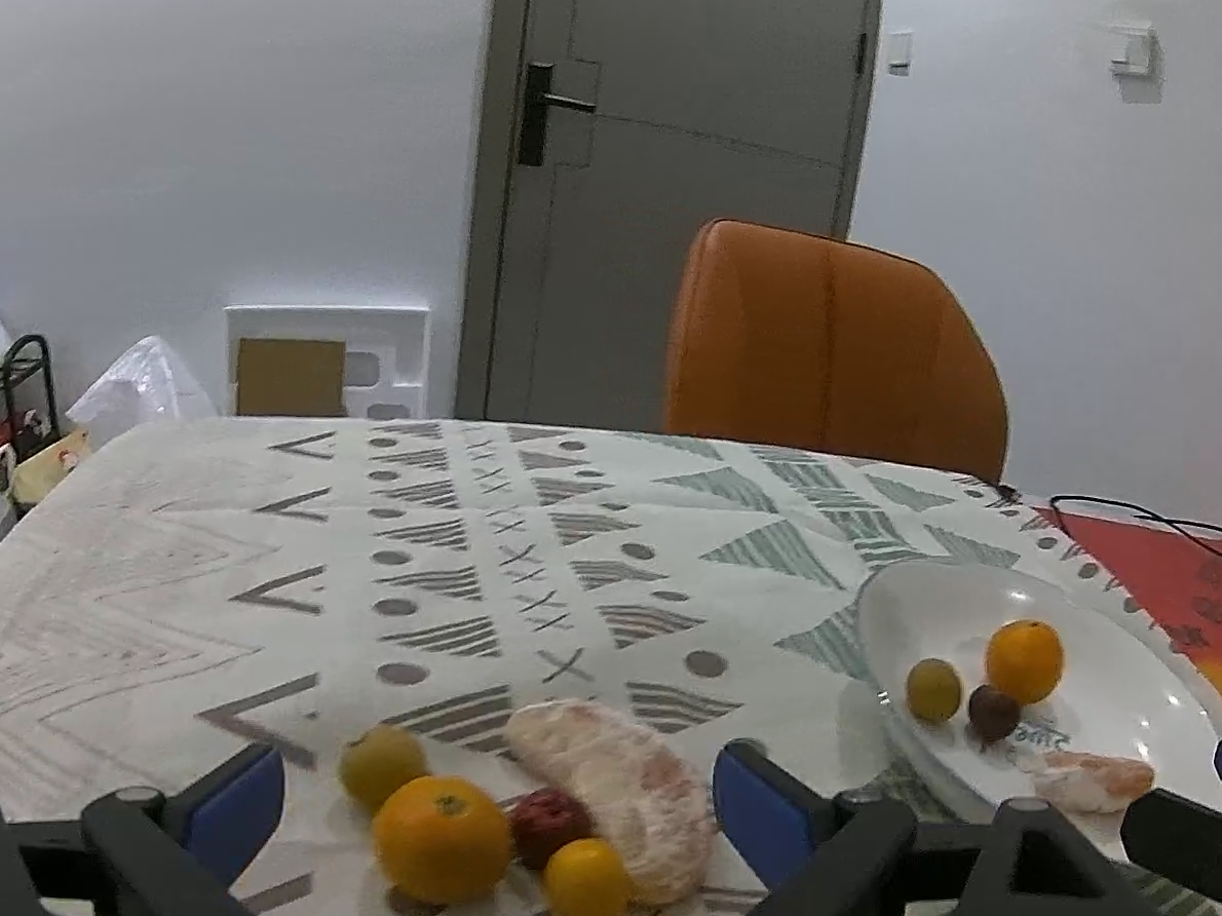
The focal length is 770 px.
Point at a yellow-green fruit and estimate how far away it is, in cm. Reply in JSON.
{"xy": [386, 756], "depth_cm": 23.1}
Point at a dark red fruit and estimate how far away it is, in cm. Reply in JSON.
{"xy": [546, 821], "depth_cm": 21.7}
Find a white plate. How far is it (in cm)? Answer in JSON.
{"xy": [1122, 700], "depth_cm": 28.6}
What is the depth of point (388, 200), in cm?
149.4
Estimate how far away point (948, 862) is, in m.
0.081
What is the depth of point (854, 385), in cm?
80.4
